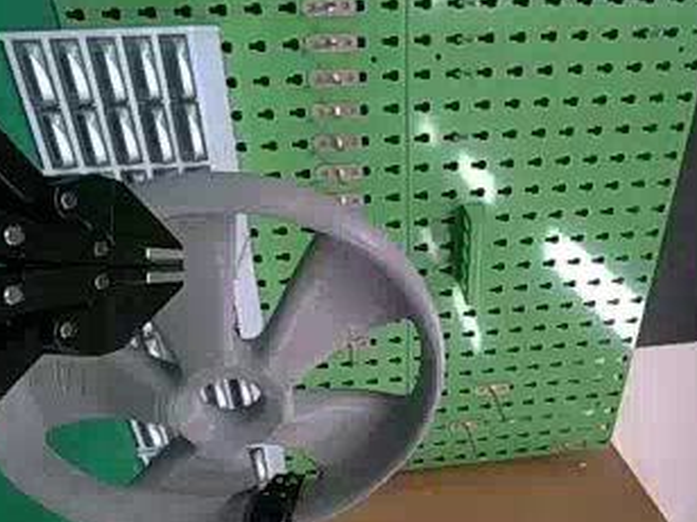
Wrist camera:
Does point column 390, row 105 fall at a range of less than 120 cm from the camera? Yes.
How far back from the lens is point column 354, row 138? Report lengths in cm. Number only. 79.8
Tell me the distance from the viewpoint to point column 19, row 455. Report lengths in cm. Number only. 33.0
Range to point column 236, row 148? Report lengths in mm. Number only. 795
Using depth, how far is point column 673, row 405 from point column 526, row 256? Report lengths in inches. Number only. 28.0
